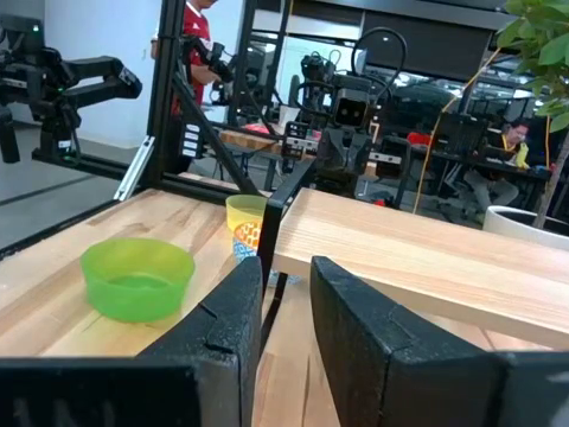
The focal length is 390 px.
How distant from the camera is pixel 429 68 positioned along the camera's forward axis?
2106mm

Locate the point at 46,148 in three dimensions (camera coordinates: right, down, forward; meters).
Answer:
(-0.521, -0.142, 0.807)

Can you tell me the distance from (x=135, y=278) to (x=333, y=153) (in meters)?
0.309

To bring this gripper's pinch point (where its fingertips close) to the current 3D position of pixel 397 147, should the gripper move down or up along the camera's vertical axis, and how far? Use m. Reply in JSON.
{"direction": "up", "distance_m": 0.120}

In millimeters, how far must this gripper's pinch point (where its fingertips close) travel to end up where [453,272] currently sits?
207

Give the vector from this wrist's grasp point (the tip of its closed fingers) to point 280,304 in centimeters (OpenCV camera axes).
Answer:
(-0.9, 9.2, 36.3)

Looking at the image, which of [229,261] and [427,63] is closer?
[229,261]

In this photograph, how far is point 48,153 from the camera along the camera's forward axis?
80.9 centimetres

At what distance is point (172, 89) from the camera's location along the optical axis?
738 millimetres

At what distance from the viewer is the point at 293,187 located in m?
0.278

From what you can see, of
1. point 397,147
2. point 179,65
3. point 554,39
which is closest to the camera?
point 554,39

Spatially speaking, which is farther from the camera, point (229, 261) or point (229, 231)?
point (229, 231)

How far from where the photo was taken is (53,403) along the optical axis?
1.28 inches

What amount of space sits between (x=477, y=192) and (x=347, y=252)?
2.088 meters

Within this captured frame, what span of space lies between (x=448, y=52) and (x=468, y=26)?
0.489ft

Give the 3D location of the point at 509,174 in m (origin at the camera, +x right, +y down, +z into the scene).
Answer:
(1.138, -0.195, 2.035)

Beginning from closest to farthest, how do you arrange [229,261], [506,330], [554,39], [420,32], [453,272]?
[506,330] < [453,272] < [554,39] < [229,261] < [420,32]

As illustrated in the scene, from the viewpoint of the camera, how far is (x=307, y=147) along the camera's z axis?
2.023ft

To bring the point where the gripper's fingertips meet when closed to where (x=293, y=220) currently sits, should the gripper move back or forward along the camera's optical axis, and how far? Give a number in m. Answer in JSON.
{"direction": "forward", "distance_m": 0.205}

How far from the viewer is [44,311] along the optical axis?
36.1 cm

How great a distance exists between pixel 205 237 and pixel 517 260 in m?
0.425

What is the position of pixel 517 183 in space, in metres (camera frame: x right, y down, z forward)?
(1.191, -0.154, 2.055)

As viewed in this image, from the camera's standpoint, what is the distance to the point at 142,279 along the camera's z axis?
0.451m

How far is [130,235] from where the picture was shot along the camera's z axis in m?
0.563

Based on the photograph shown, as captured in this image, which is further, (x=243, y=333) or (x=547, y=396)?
(x=243, y=333)

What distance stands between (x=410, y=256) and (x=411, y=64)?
2.090 meters

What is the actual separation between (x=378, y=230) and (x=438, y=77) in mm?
2049
